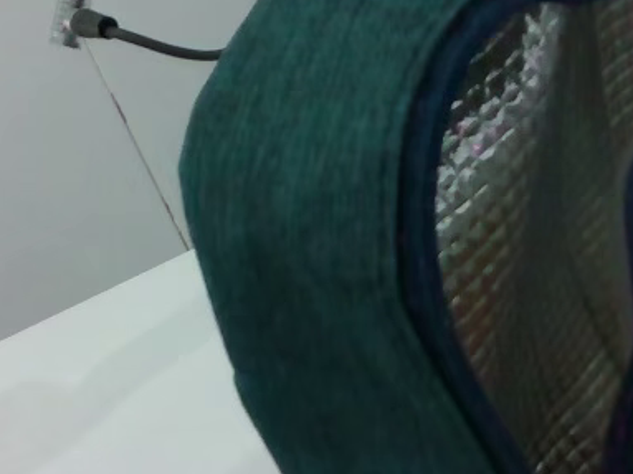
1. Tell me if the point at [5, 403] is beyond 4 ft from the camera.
No
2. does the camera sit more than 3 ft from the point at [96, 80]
Yes
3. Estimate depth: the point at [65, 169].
4.6 ft
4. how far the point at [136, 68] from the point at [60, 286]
1.1 ft
